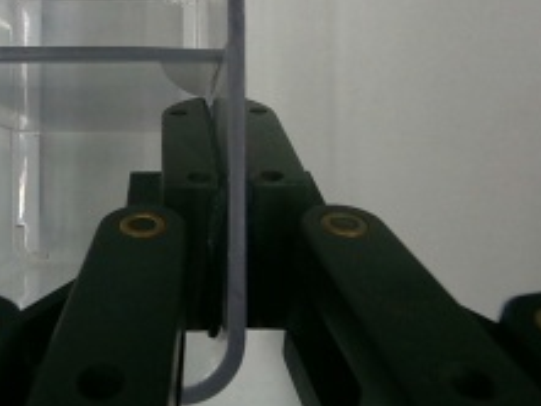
**Question:** Could you tell me how far apart the point at x=268, y=336 and the point at x=326, y=35 really are, in cm? Number only.
**Answer:** 10.4

**Question:** Could you tell me how far apart the point at x=529, y=209 and the point at x=441, y=304 really are, in cm? Number only.
**Answer:** 14.7

**Question:** Could you tell me how far apart the point at x=522, y=50 and the point at x=380, y=52 really are, in cm? Number only.
**Answer:** 4.9

**Question:** Is the point at x=380, y=52 at less than 8.4 centimetres from the camera?
**Answer:** no

**Question:** For this image, determine the depth of the point at x=529, y=209. In cm, please. Number only.
**Answer:** 19.9

